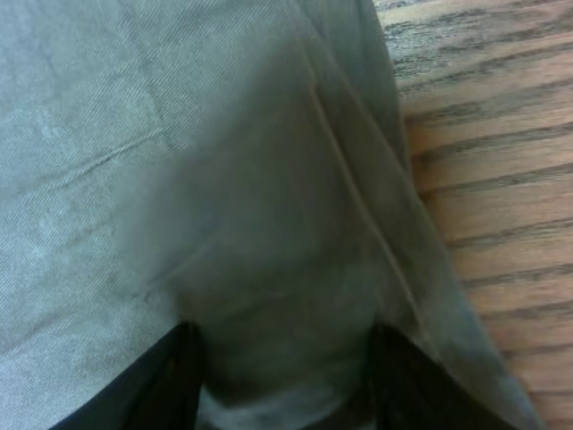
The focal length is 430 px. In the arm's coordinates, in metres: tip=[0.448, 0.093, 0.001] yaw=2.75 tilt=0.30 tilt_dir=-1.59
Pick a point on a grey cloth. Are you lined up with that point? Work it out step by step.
Grey cloth: at (138, 176)
Going straight down, the gripper lands at: (283, 344)
Error right in the picture ~ -0.032 m
Error up in the picture ~ 0.036 m
Picture right, in the arm's axes = (cos(yaw), sin(yaw)) = (cos(2.75), sin(2.75)) = (-0.924, 0.382)
Picture up, in the arm's axes = (-sin(yaw), cos(yaw)) = (-0.382, -0.924)
Move = error right * picture right + error up * picture up = -0.032 * (-0.924, 0.382) + 0.036 * (-0.382, -0.924) = (0.016, -0.045) m
Goal = tip + move = (0.448, 0.093) + (0.016, -0.045) = (0.464, 0.048) m
Distance to move = sqrt(0.016**2 + (-0.045)**2) = 0.048 m
Lined up (within 0.02 m)? 0.048 >= 0.02, so no
